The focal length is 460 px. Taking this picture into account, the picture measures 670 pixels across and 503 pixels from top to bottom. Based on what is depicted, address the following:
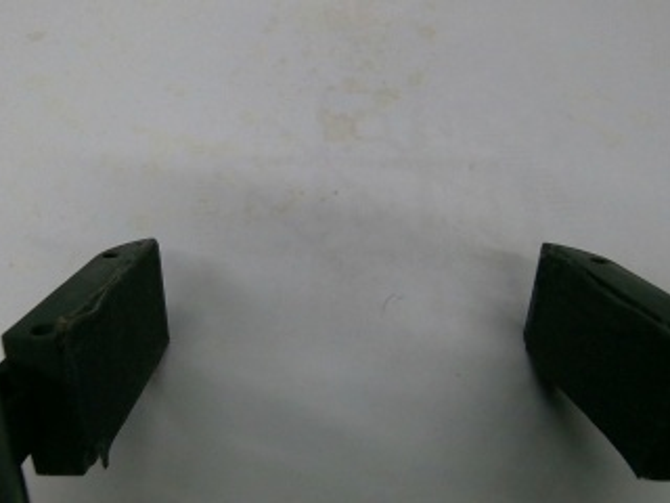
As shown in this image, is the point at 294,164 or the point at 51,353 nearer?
the point at 51,353

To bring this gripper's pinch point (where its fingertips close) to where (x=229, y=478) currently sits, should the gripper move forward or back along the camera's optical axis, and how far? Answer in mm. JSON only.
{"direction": "back", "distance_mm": 21}

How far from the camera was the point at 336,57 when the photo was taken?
0.14 metres

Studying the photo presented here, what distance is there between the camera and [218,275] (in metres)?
0.11

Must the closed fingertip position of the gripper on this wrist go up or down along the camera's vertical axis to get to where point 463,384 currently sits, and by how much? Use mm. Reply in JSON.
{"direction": "down", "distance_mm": 22}

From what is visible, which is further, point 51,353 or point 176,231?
point 176,231

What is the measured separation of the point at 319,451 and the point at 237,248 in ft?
0.17

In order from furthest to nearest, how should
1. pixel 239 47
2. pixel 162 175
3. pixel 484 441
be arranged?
pixel 239 47 → pixel 162 175 → pixel 484 441

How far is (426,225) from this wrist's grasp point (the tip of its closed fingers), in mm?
28

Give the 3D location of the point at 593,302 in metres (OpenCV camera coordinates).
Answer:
(0.043, 0.009, 0.078)

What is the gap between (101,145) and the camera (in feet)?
0.41

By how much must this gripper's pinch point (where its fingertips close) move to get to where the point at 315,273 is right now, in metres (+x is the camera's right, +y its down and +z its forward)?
(-0.007, -0.003, 0.000)

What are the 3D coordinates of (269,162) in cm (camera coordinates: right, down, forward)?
(-1.8, -2.5, 12.6)

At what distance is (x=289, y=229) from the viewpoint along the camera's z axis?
11.7 cm

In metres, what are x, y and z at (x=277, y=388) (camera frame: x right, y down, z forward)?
(-0.013, 0.030, 0.100)

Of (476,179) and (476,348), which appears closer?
(476,348)

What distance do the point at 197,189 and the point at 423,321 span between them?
0.222 feet

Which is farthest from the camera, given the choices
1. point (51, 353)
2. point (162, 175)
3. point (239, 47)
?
point (239, 47)

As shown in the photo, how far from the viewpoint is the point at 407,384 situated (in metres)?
0.10

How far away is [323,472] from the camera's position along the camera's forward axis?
9.4 centimetres

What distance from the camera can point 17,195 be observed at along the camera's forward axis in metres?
0.12

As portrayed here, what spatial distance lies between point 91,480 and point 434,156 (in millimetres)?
115

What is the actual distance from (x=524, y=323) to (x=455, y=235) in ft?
0.09

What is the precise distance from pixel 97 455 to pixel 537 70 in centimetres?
15.8

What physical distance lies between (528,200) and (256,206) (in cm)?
7.4

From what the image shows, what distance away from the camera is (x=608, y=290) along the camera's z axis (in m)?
0.08

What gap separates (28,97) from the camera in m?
0.13
